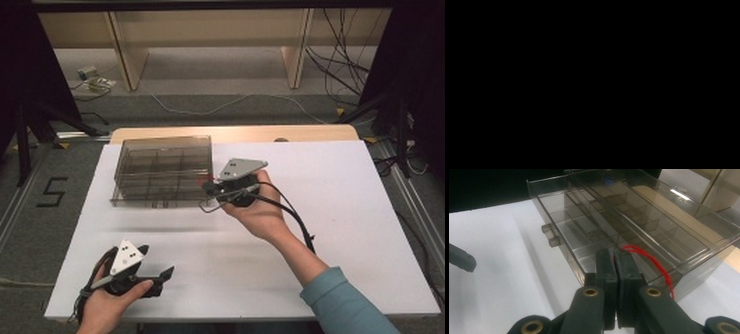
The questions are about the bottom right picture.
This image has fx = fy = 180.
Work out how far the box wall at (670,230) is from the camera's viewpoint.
10.6 inches

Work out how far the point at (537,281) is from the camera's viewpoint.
10.4 inches

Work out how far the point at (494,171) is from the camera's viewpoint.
27.7 inches

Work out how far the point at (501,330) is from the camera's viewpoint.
8.4 inches

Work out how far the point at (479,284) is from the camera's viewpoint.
9.9 inches

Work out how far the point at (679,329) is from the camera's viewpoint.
2.0 inches

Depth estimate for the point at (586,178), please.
11.7 inches

